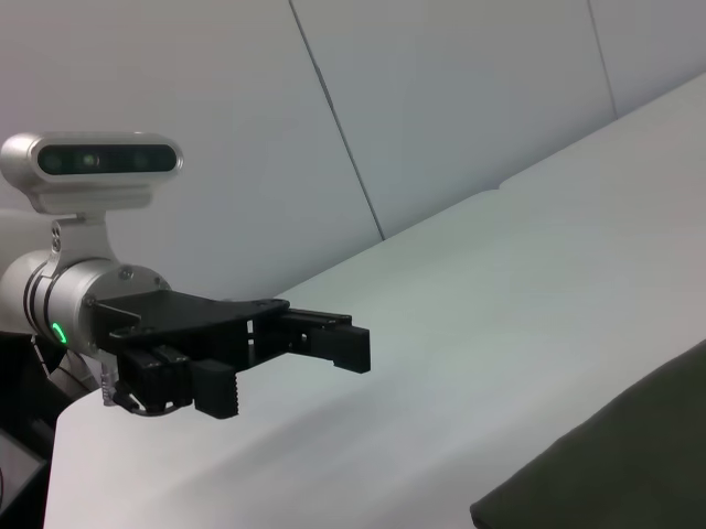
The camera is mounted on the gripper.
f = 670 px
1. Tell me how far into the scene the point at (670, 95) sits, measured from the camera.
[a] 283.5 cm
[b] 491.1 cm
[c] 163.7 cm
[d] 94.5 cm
[d] 94.5 cm
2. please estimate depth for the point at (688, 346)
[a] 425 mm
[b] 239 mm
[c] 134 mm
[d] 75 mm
[a] 425 mm
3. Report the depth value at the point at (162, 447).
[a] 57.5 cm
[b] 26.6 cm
[a] 57.5 cm
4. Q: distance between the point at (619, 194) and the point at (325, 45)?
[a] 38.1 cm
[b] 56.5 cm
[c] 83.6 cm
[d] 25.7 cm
[a] 38.1 cm
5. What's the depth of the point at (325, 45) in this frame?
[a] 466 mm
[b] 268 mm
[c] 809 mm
[c] 809 mm
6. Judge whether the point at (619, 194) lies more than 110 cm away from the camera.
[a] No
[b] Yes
[a] No
